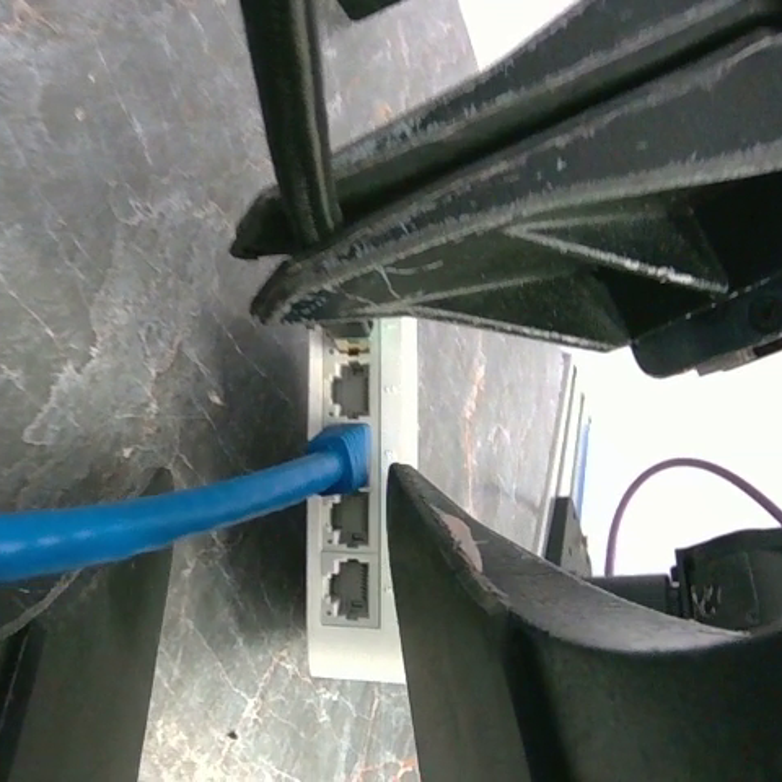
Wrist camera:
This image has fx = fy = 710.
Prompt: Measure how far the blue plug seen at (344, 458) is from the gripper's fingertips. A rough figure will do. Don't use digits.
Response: Fifteen millimetres

